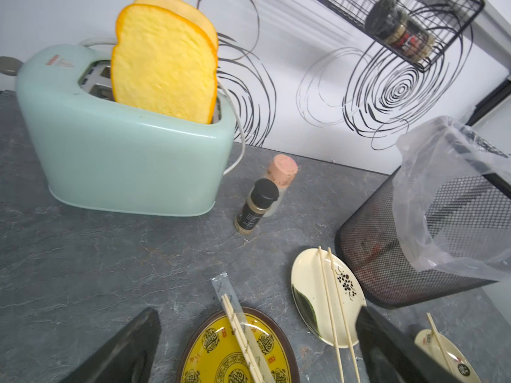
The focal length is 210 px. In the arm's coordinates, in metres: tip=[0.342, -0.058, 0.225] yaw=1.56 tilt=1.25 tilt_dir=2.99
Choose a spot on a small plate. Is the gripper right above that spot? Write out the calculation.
Small plate: pixel (307, 277)
Going straight down, the gripper lands at: (183, 370)
Offset right in the picture ≈ 0.187 m
Offset up in the picture ≈ 0.131 m
Picture right, in the arm's axes = (cos(yaw), sin(yaw)) = (cos(1.56), sin(1.56)) = (0.011, 1.000)
Picture up, in the arm's axes = (-sin(yaw), cos(yaw)) = (-1.000, 0.011)
Move = offset right × picture right + offset up × picture up = 0.187 × (0.011, 1.000) + 0.131 × (-1.000, 0.011) = (-0.129, 0.188) m
New position = tip + move = (0.342, -0.058) + (-0.129, 0.188) = (0.213, 0.130) m
Distance to move = √((-0.129)² + 0.188²) = 0.228 m
Lined up (within 0.02 m)? 0.228 ≥ 0.02, so no
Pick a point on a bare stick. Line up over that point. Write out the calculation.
Bare stick: pixel (319, 246)
Going straight down, the gripper lands at: (183, 370)
Offset right in the picture ≈ 0.214 m
Offset up in the picture ≈ 0.186 m
Picture right, in the arm's axes = (cos(yaw), sin(yaw)) = (cos(1.56), sin(1.56)) = (0.011, 1.000)
Picture up, in the arm's axes = (-sin(yaw), cos(yaw)) = (-1.000, 0.011)
Move = offset right × picture right + offset up × picture up = 0.214 × (0.011, 1.000) + 0.186 × (-1.000, 0.011) = (-0.184, 0.216) m
New position = tip + move = (0.342, -0.058) + (-0.184, 0.216) = (0.158, 0.158) m
Distance to move = √((-0.184)² + 0.216²) = 0.284 m
Already lined up (within 0.02 m)? 0.284 ≥ 0.02, so no
